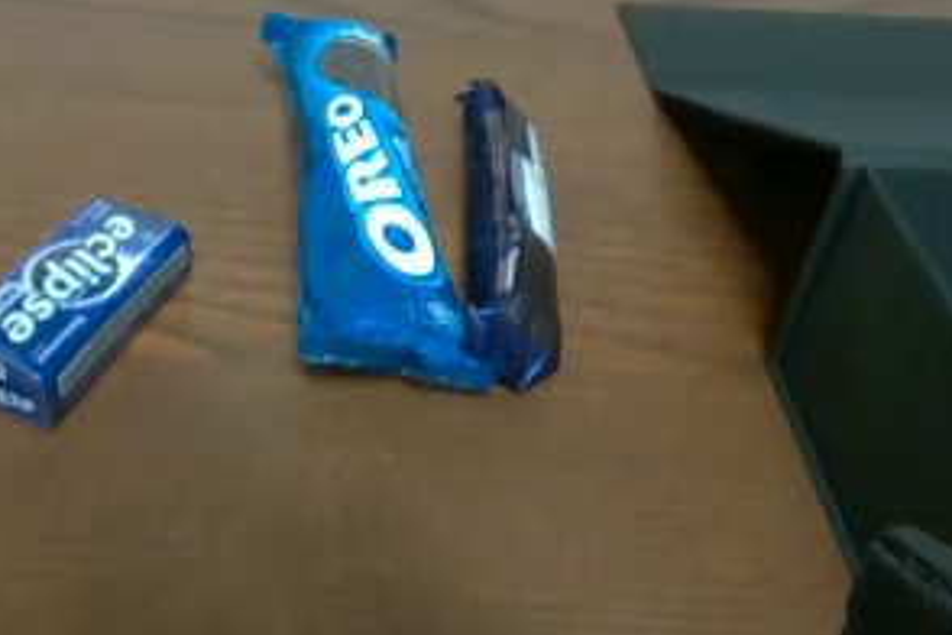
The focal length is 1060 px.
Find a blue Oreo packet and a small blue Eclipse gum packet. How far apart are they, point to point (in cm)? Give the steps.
Blue Oreo packet: at (383, 315), depth: about 30.1 cm
Small blue Eclipse gum packet: at (30, 348), depth: about 29.2 cm
Offset across the image: about 9.9 cm
Depth offset = 30.1 - 29.2 = 0.9 cm
Distance = sqrt(offset across the image^2 + depth offset^2) = sqrt(9.9^2 + 0.9^2) = 9.9 cm
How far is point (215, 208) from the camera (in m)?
0.384
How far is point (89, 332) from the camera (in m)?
0.305
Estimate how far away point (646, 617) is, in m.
0.264
